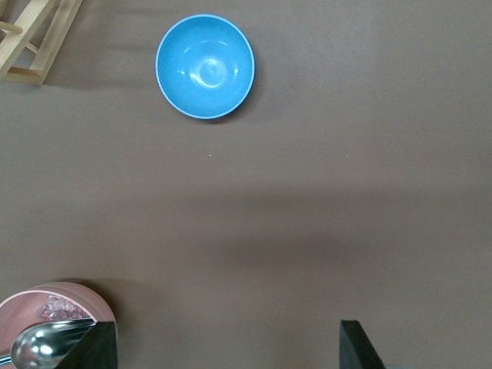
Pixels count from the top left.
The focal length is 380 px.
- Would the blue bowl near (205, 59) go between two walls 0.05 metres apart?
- No.
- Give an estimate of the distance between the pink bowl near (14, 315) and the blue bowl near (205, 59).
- 0.510 metres.
